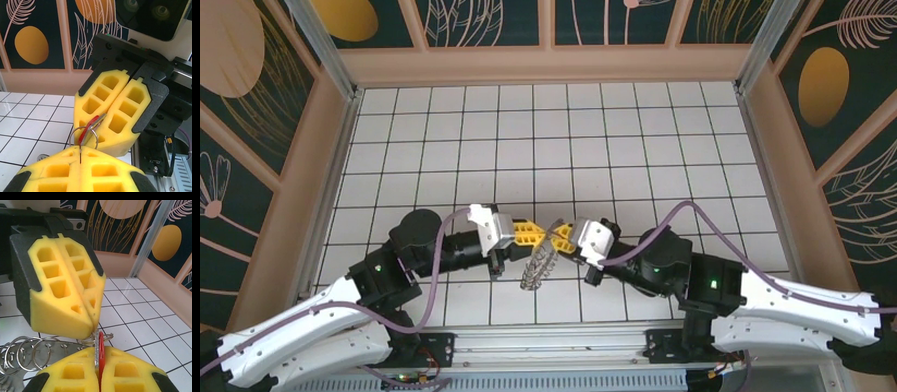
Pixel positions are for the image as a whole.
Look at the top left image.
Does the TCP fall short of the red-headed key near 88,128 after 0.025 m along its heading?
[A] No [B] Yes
A
